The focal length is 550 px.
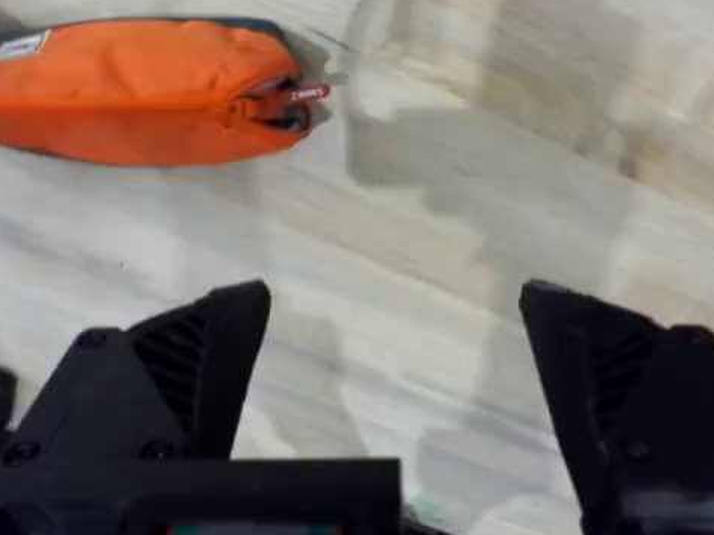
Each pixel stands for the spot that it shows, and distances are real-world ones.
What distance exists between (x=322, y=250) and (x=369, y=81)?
0.432ft

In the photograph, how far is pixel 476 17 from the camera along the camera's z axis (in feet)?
1.112

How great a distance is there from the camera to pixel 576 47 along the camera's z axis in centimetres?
33.8

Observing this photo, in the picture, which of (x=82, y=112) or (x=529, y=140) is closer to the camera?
(x=82, y=112)

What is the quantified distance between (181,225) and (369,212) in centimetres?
14.6

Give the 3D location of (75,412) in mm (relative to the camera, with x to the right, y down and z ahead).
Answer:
(-61, 31, 124)

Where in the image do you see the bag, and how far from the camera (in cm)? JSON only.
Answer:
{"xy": [128, 91], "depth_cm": 30.0}

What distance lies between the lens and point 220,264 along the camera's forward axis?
0.445m

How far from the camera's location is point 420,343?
1.489 feet

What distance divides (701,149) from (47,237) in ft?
1.599

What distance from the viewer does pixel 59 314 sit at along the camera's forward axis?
0.488m

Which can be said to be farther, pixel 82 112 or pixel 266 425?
pixel 266 425

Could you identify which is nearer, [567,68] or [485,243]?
[567,68]

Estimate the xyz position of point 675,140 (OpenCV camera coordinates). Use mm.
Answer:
(212, -85, 354)

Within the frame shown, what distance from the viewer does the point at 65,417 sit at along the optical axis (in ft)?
0.403

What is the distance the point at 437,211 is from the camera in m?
0.400

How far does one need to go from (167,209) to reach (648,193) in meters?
0.350

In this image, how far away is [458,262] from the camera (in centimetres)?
41.7
